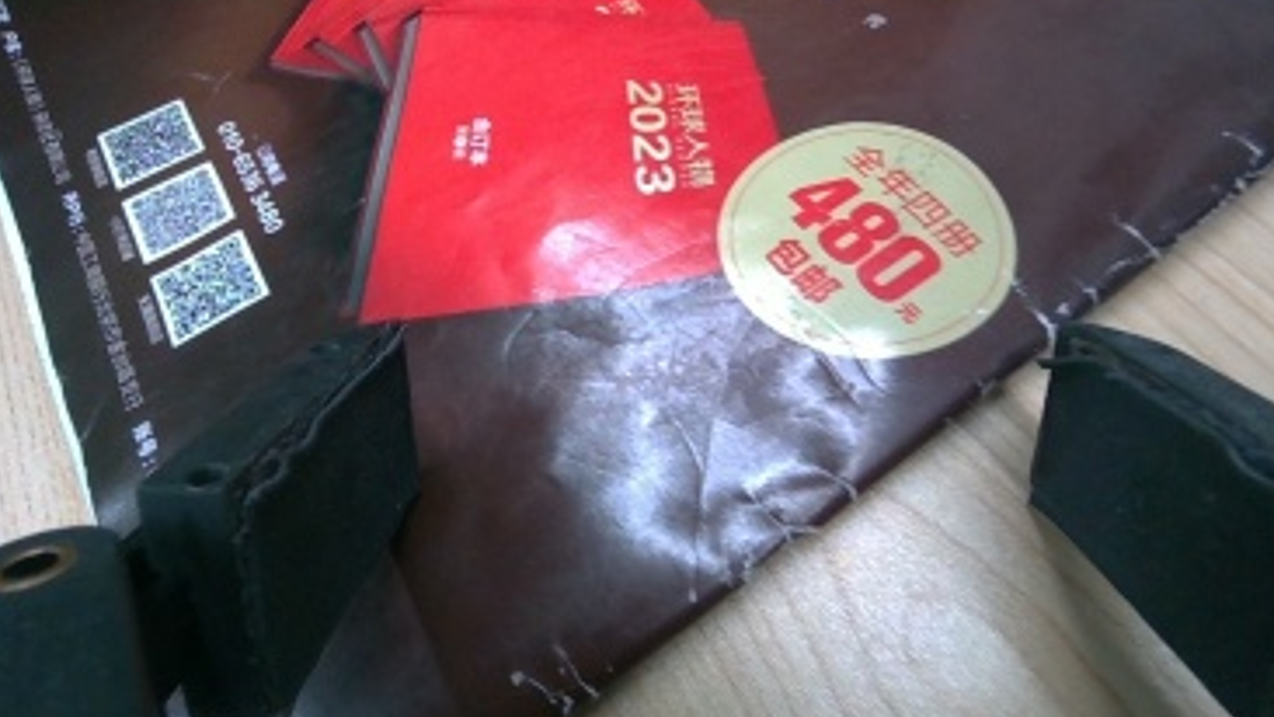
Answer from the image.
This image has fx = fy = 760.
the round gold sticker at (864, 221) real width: 4.3 centimeters
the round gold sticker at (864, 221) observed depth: 11.5 centimeters
